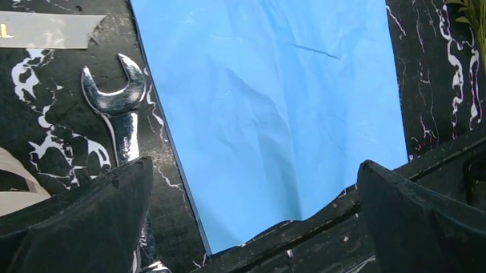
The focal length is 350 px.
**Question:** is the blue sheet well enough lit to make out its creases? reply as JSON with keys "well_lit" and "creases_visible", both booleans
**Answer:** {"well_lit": true, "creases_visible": true}

**Question:** 1.7 inches forward along the gripper axis — would that still leave it short of the metal wrench seen at 122,112?
**Answer:** yes

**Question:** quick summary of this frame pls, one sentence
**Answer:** A wrist or gripper camera looks down at a creased blue sheet, with an open-ended wrench to its left and two dark gripper fingers in the foreground.

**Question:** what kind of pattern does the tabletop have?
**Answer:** It has irregular white marble-like veins on a black background.

**Question:** Looking at this frame, should the TCP go left to align with the metal wrench seen at 122,112?
**Answer:** yes

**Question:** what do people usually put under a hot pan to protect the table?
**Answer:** A trivet

